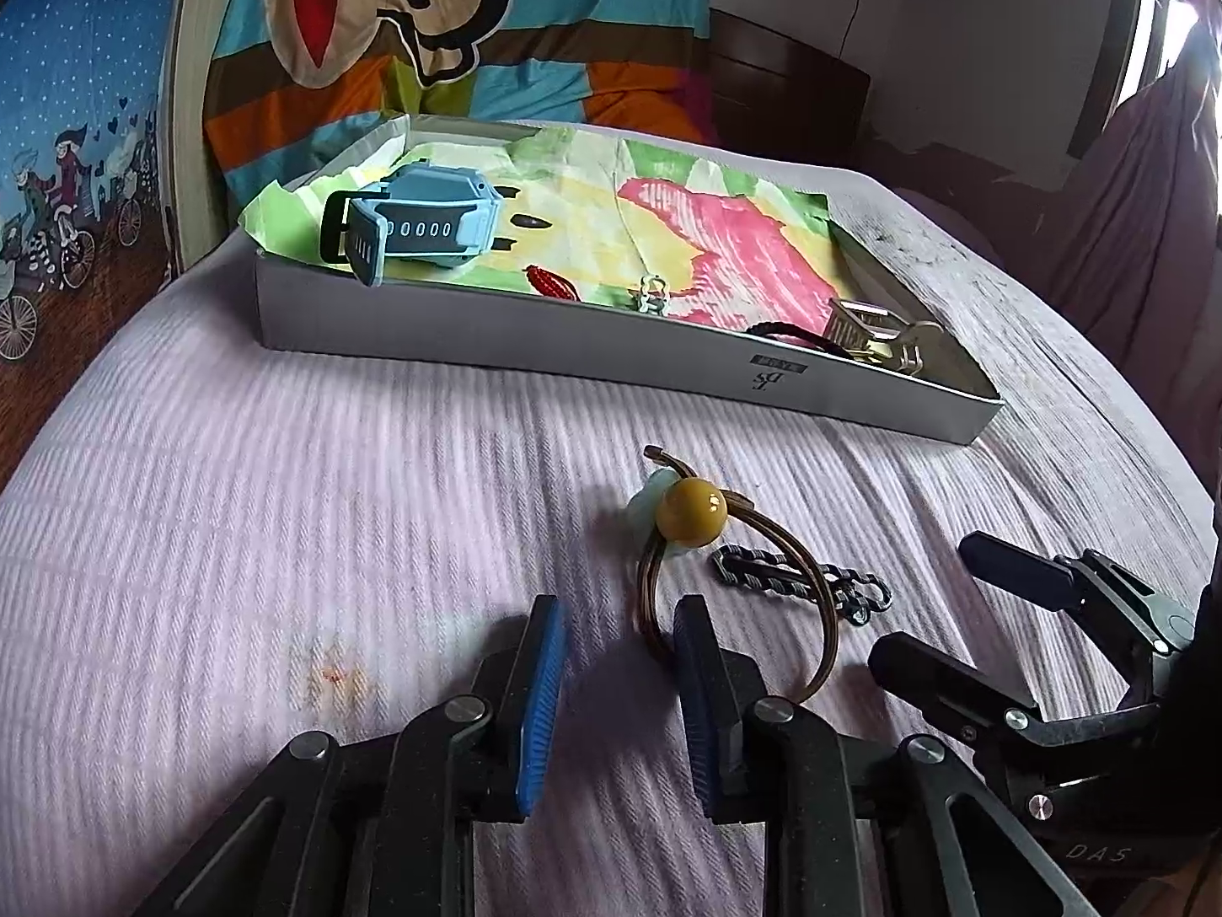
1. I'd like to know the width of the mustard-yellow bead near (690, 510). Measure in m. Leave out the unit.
0.018
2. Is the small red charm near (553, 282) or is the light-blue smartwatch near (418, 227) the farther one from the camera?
small red charm
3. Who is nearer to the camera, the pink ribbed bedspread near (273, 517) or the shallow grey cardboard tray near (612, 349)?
pink ribbed bedspread
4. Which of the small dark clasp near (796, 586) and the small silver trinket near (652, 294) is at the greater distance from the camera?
small silver trinket
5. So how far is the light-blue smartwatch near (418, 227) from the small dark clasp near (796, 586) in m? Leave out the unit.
0.165
